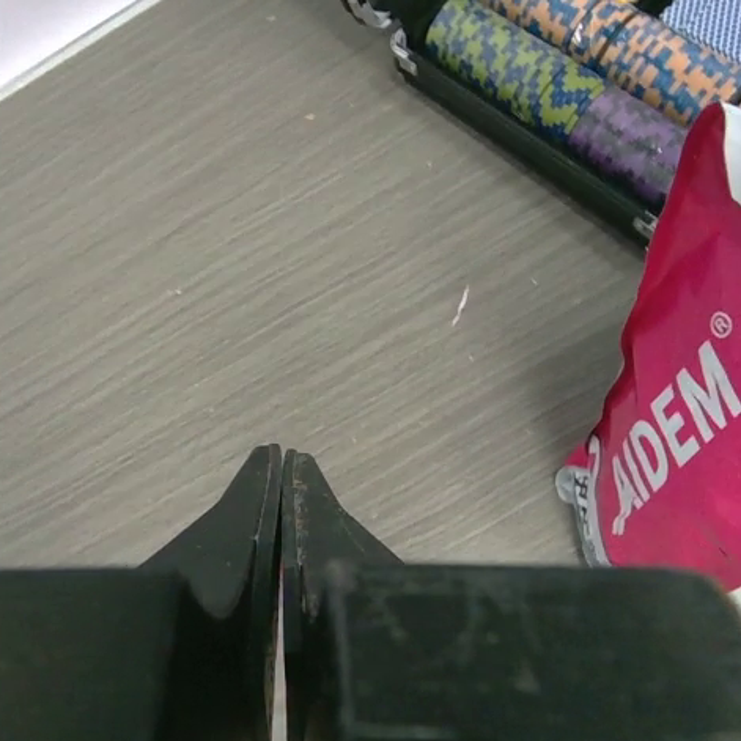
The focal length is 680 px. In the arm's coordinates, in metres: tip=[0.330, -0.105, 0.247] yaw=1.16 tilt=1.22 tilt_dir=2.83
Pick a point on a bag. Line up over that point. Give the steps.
Bag: pixel (686, 472)
Spot straight below the gripper: (398, 550)
Offset right in the image ~ 0.106 m
Offset up in the image ~ 0.009 m
Image right, in the arm's axes = (cos(yaw), sin(yaw)) = (cos(1.16), sin(1.16)) = (0.399, 0.917)
Image up, in the arm's axes = (-sin(yaw), cos(yaw)) = (-0.917, 0.399)
Move = offset right * image right + offset up * image up = 0.106 * (0.399, 0.917) + 0.009 * (-0.917, 0.399) = (0.034, 0.101) m
New position = tip + move = (0.330, -0.105) + (0.034, 0.101) = (0.364, -0.004) m
Length of the move = sqrt(0.034**2 + 0.101**2) = 0.107 m
Lined up to begin with (within 0.02 m)? 0.107 >= 0.02, so no
